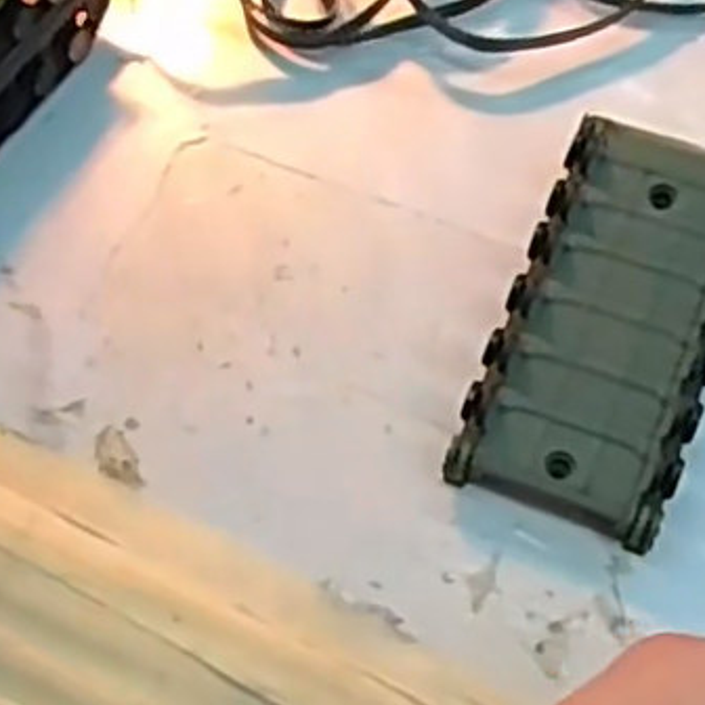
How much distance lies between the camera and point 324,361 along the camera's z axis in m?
0.272

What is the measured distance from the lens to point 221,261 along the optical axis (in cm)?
28.4

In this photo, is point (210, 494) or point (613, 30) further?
point (613, 30)

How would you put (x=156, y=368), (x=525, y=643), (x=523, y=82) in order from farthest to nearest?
(x=523, y=82)
(x=156, y=368)
(x=525, y=643)

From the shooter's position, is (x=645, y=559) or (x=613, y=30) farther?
(x=613, y=30)

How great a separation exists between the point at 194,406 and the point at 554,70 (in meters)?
0.119

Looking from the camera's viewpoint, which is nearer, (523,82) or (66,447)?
(66,447)

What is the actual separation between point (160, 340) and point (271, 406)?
2.9 centimetres

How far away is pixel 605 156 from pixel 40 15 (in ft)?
0.431

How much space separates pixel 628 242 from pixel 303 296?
0.069m

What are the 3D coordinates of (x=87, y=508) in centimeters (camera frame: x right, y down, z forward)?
(-5.4, 3.2, 25.3)

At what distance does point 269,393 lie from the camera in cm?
26.9

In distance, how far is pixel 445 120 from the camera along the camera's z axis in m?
0.301

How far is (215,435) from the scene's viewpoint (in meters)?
0.264

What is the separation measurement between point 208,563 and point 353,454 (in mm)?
38

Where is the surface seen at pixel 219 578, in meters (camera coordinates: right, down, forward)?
(-0.026, 0.044, 0.245)

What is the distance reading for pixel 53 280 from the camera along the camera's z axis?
0.927 ft

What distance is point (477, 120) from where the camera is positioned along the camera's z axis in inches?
11.83

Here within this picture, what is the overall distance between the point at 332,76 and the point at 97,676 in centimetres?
15.3

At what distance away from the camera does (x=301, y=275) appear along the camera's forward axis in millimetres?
282

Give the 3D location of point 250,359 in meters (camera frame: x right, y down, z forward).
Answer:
(-0.022, 0.002, 0.272)

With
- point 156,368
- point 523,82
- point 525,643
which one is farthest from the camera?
point 523,82

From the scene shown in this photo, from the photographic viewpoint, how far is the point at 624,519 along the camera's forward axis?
9.63 inches
